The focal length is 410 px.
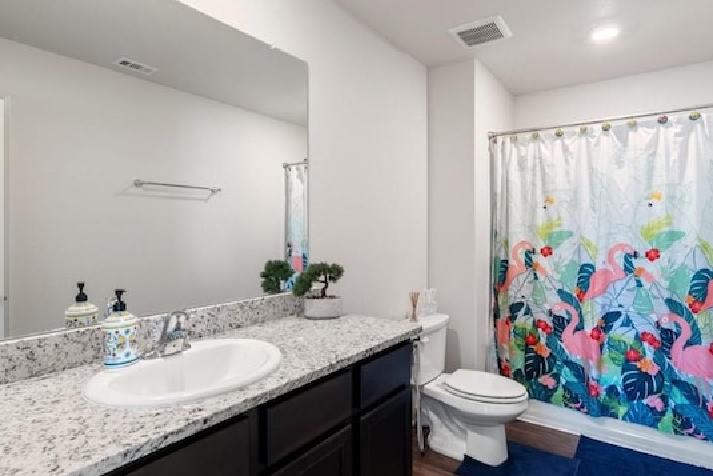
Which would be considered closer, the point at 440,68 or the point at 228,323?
the point at 228,323

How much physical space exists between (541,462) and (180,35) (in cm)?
263

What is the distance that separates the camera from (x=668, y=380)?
225 cm

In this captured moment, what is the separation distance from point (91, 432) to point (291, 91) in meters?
1.45

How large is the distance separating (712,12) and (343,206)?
215 cm

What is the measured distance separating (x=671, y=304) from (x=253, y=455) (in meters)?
2.37

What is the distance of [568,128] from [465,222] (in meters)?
0.88

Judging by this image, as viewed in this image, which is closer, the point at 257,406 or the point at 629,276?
the point at 257,406

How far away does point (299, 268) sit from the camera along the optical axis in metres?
1.82

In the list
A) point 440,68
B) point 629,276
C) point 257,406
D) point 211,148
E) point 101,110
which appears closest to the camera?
point 257,406

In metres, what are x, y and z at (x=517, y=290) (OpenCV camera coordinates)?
(1.09, 0.35, 2.72)

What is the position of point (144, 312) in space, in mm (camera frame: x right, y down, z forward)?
(-675, 239, 1323)

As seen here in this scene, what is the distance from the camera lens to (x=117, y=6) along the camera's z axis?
128cm

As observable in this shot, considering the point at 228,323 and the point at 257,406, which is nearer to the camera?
the point at 257,406

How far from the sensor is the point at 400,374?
4.96ft

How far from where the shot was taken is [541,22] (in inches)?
86.2

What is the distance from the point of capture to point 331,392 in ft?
3.88

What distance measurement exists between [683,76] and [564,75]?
0.74m

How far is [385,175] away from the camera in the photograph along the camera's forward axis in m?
2.39

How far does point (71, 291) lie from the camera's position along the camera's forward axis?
1.18m

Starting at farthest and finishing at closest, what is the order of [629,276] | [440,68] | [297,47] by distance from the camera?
[440,68]
[629,276]
[297,47]

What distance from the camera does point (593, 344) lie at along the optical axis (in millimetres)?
2448

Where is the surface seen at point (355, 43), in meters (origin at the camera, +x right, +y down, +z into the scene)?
(0.00, -1.03, 2.17)
